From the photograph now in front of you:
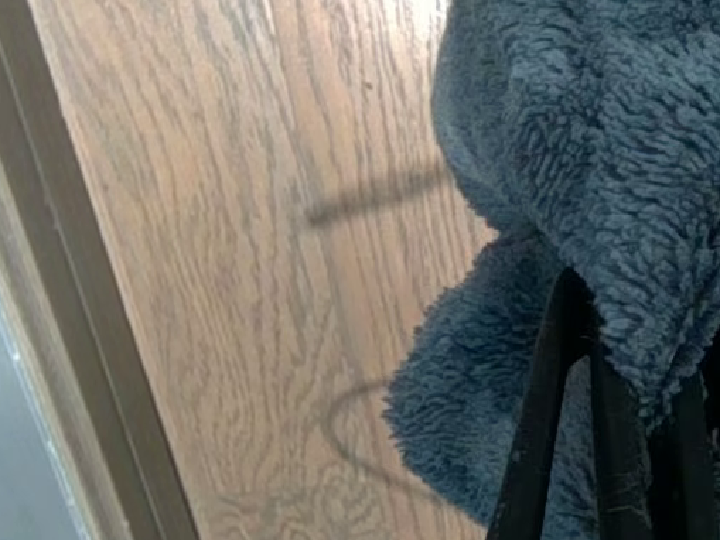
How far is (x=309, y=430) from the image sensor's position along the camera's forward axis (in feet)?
1.87

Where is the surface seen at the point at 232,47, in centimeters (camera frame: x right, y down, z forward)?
(-6.0, -11.1, 49.8)

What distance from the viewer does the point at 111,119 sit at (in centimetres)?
52.6

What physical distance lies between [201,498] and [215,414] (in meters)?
0.06

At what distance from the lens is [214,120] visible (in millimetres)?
514

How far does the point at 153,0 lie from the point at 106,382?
203 mm

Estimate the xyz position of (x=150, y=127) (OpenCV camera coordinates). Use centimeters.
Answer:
(-10.4, -7.3, 52.3)

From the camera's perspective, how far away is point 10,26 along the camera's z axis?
498mm

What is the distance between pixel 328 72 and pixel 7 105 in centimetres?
15.1

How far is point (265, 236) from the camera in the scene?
20.91 inches

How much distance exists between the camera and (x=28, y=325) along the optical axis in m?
0.50

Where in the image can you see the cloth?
(642, 133)

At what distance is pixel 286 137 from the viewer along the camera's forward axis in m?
0.51

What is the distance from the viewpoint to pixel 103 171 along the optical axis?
0.54 m

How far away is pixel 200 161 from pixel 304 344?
0.377 feet
